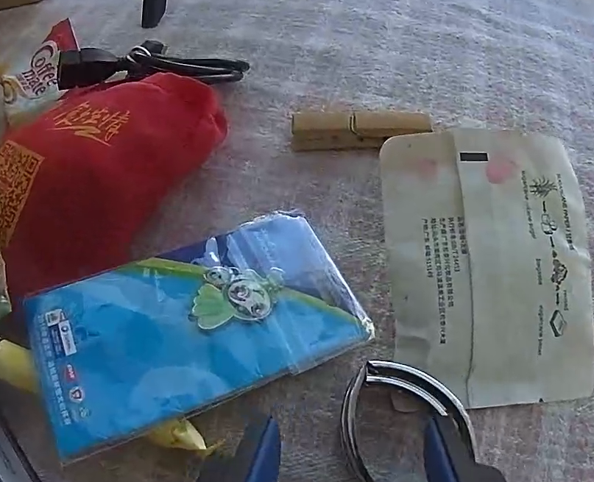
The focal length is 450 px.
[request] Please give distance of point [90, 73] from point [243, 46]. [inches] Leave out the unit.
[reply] 3.5
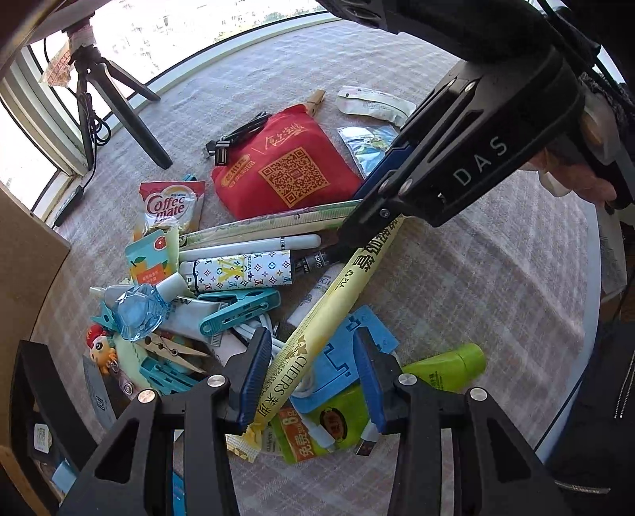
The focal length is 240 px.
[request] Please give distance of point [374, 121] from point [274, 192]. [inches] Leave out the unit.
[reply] 6.6
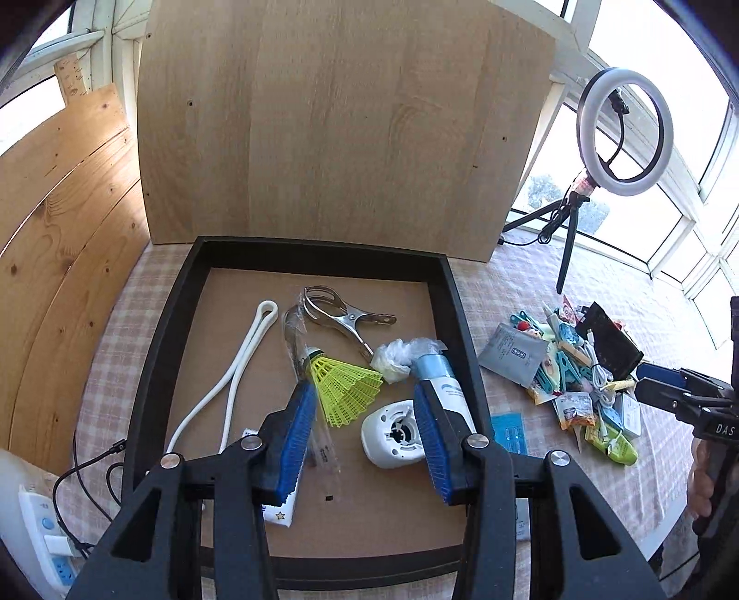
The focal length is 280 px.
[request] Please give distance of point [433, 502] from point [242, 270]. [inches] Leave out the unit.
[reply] 13.7
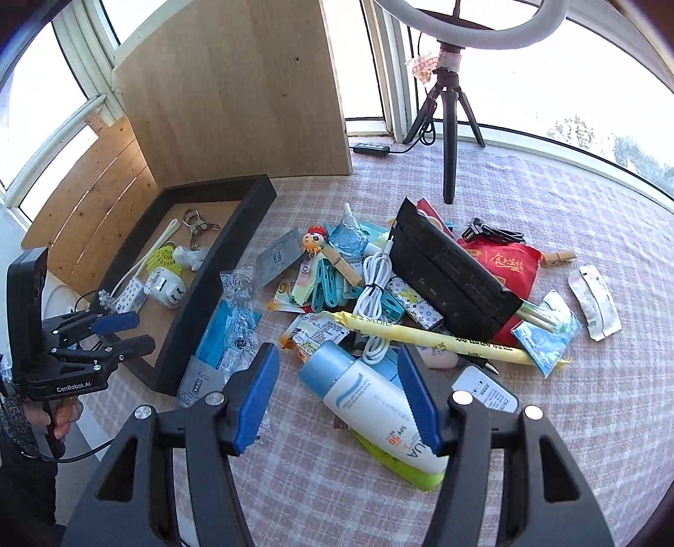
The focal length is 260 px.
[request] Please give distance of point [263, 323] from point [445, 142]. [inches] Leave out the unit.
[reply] 13.1
